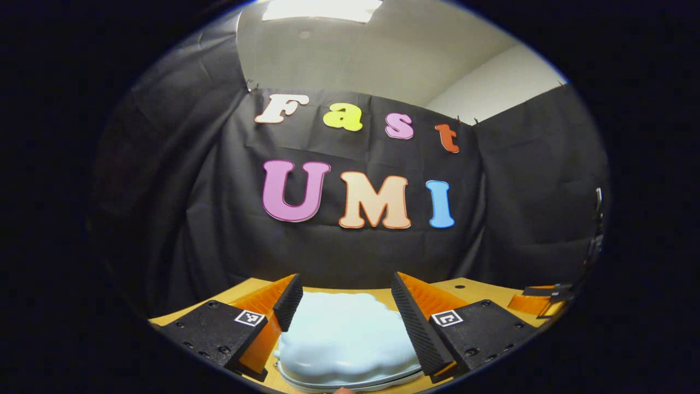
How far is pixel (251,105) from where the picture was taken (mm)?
757 millimetres
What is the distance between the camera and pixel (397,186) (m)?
0.765 metres
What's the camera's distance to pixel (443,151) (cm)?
83.9 centimetres
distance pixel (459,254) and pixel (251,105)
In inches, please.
58.7 inches
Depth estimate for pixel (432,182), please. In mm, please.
781 millimetres
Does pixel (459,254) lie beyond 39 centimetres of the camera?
Yes
